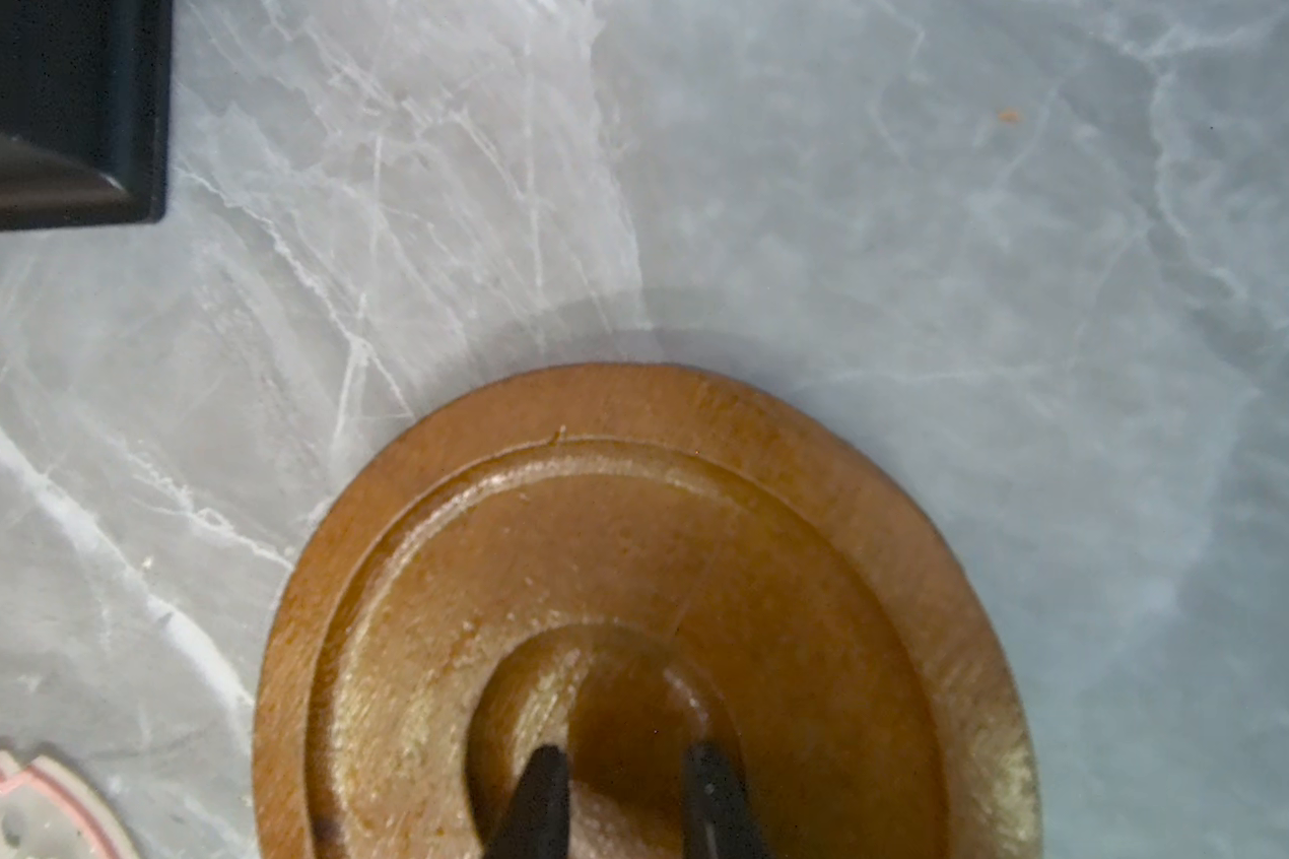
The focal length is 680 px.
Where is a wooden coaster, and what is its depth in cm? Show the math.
Pixel: (616, 567)
Opposite edges: (261, 691), (1015, 691)
Size in the image = 1015 - 261 = 754 px
Real size: about 11.0 cm
Depth = focal length * real size / size in the image = 680 * 11.0 / 754 = 9.9 cm
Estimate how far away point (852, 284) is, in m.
0.100
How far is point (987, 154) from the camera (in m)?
0.096
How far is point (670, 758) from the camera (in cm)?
9.7
